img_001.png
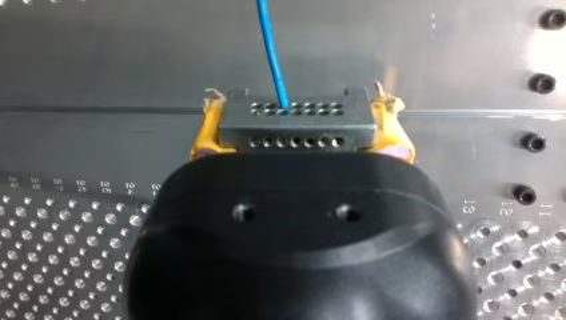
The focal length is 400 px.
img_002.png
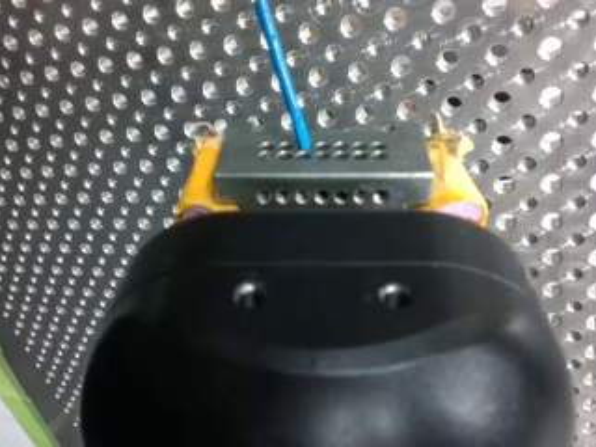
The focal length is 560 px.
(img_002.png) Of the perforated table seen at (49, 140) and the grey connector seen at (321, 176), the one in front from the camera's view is the grey connector.
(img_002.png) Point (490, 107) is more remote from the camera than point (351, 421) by 17.7 centimeters.
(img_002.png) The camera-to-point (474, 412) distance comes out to 7.0 centimeters.
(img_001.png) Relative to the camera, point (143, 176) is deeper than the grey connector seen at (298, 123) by 15.6 centimeters.
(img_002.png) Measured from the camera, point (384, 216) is 9.6 centimeters away.
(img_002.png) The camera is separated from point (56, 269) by 42.7 centimeters.
